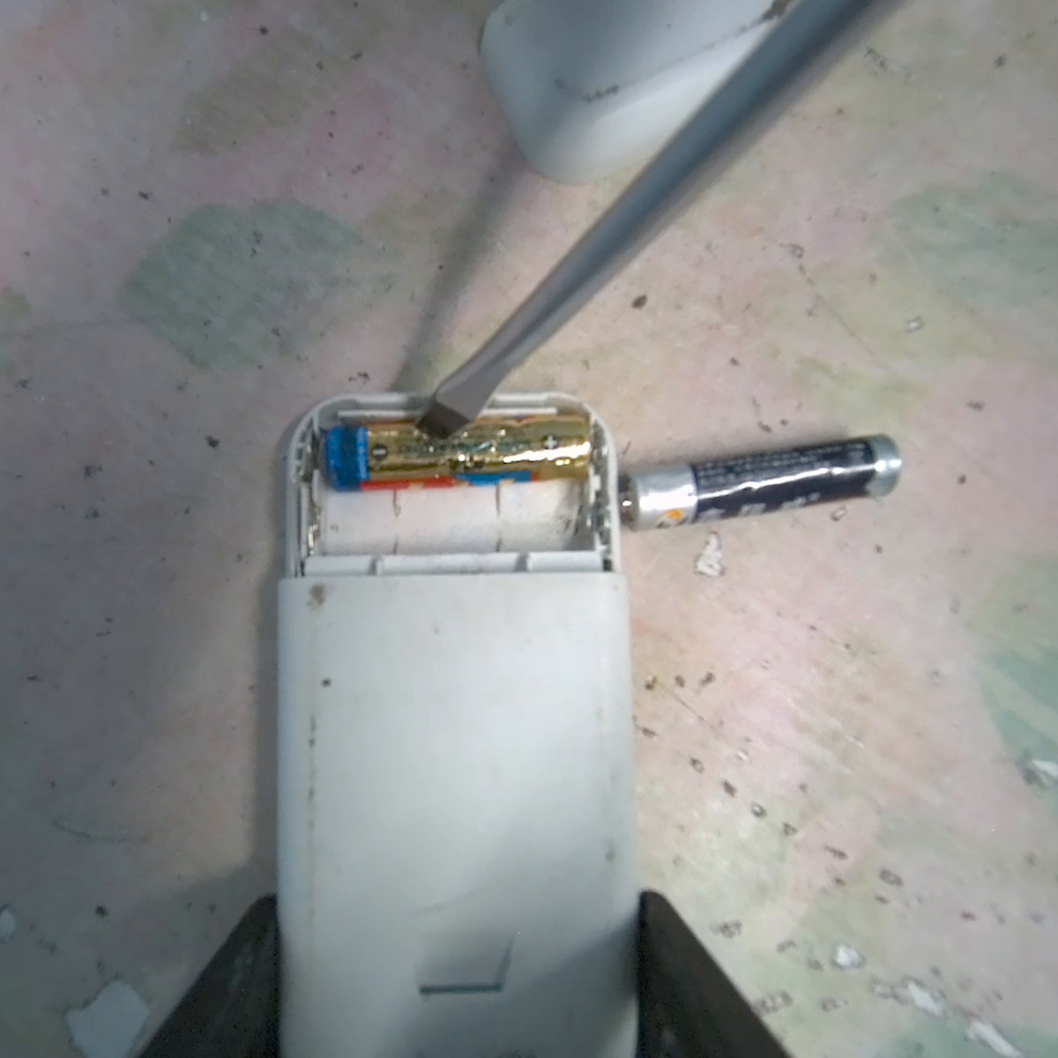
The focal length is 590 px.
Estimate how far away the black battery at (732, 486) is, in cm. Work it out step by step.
Real size ≈ 4.4 cm
Endpoints: (623, 503), (901, 461)
Size in pixels = √((901 − 623)² + (503 − 461)²) = 281 px
Distance = focal length × real size / size in pixels = 590 × 4.4 / 281 = 9.2 cm
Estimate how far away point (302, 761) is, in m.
0.086
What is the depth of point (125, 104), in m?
0.116
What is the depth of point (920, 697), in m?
0.100
